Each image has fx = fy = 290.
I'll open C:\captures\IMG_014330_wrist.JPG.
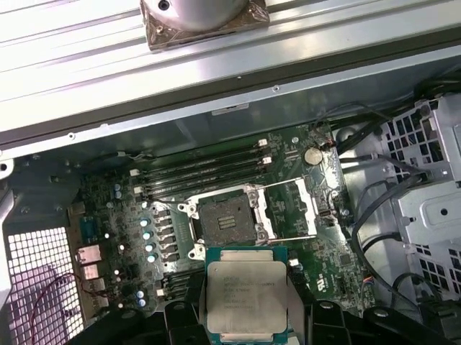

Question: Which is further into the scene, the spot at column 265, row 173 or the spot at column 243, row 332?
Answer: The spot at column 265, row 173.

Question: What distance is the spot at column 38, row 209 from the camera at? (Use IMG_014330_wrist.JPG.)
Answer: 24.1 cm.

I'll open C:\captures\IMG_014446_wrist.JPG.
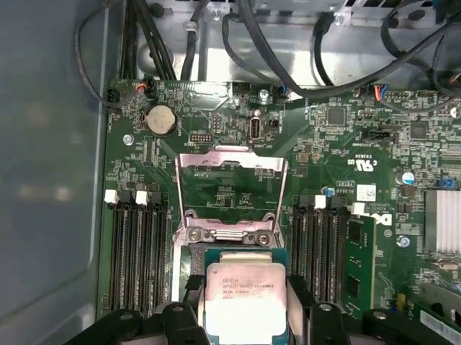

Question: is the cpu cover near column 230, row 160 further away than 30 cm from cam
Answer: No.

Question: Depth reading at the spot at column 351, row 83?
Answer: 19.3 cm.

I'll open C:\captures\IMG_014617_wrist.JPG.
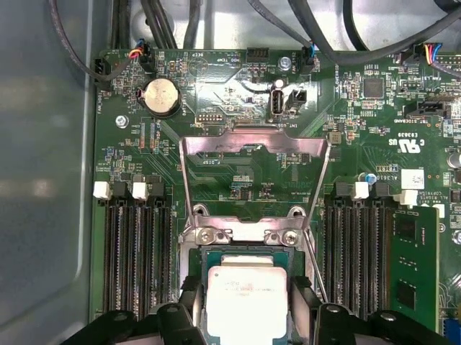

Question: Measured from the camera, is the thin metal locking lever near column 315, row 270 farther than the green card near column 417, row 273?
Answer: Yes.

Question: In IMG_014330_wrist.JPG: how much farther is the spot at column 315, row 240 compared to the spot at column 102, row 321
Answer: 22.3 cm.

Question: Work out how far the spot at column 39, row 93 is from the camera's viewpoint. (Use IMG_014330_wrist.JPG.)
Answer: 37.0 cm.

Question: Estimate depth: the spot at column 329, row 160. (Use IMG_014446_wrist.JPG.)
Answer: 20.0 cm.

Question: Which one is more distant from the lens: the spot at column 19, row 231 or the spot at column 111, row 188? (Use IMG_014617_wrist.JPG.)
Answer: The spot at column 111, row 188.

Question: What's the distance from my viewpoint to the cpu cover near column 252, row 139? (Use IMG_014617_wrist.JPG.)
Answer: 16.2 cm.

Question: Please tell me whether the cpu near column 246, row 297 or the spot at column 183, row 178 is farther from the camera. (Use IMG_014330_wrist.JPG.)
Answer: The spot at column 183, row 178.

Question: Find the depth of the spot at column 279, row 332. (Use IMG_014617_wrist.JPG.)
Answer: 15.2 cm.

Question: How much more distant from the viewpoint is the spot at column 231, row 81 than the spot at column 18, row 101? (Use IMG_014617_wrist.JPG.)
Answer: 5.8 cm.

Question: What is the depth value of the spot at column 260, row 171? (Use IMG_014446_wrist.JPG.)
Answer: 19.9 cm.

